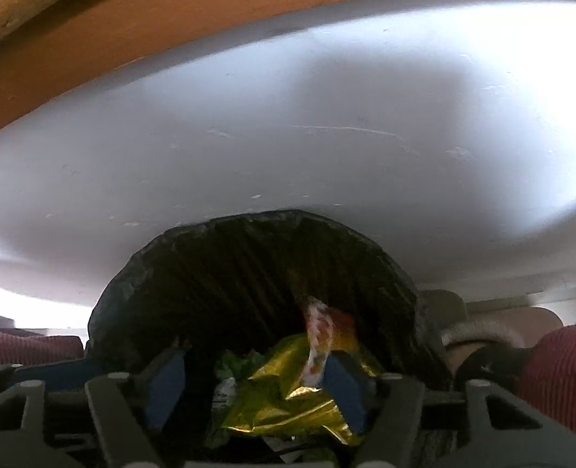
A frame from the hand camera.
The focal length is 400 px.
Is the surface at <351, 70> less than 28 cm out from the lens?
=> yes
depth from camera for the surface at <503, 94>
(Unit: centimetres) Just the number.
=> 17.9
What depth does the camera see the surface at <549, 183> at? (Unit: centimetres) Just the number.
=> 25.5
